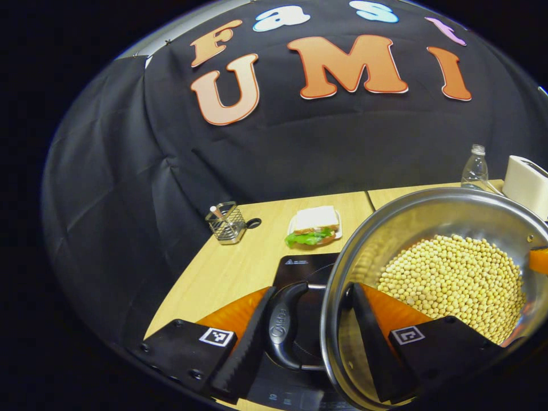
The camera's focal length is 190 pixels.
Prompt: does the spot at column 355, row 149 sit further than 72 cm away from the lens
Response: No.

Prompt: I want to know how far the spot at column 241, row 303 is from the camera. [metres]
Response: 0.096 m from the camera.

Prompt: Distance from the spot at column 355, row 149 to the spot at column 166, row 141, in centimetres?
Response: The distance is about 75.0 cm.

